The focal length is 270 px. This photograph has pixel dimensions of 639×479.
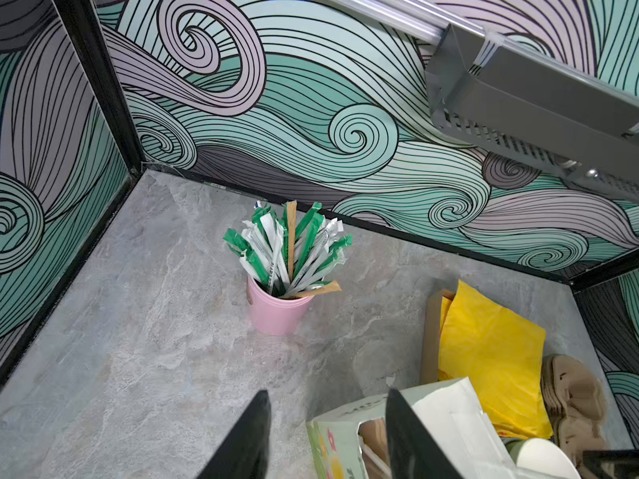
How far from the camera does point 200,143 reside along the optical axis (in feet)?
1.899

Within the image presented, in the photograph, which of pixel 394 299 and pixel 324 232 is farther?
pixel 394 299

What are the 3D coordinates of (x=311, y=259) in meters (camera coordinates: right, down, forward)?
(-0.010, 0.026, 0.375)

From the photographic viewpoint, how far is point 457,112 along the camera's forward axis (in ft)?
0.982

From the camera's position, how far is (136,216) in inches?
20.68

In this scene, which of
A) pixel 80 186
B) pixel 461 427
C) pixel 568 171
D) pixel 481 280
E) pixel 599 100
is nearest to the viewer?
pixel 461 427

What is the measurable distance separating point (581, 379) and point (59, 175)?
99.7 centimetres

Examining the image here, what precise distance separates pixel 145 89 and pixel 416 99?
48.4 centimetres

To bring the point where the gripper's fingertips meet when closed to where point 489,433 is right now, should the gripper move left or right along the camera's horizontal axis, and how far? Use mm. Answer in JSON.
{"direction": "right", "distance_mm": 146}

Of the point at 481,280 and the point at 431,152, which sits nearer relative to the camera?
the point at 431,152

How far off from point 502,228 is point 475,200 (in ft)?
0.412

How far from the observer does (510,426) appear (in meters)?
0.443

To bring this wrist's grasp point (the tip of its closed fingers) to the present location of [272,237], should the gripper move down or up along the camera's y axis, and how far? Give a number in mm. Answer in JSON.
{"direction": "up", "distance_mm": 54}

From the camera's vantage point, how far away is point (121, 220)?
0.513 m

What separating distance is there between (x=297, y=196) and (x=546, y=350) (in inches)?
26.50

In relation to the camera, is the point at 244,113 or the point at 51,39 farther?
the point at 244,113

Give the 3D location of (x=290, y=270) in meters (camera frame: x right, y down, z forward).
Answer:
(-0.043, 0.044, 0.404)

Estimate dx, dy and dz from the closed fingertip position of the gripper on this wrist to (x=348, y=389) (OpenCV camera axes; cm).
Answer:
(4.6, 19.1, 36.4)

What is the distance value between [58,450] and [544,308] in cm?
96.4

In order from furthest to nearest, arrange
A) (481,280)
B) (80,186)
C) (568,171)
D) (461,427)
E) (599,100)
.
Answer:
(481,280), (80,186), (599,100), (568,171), (461,427)

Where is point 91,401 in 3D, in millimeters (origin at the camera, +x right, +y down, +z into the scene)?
(-313, 209, 376)

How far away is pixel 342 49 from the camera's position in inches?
16.28

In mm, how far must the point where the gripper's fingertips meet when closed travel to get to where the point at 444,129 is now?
320

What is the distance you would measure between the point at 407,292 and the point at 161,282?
0.481 m

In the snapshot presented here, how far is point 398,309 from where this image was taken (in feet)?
1.836

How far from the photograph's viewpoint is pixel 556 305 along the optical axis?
26.79 inches

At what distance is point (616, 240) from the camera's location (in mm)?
624
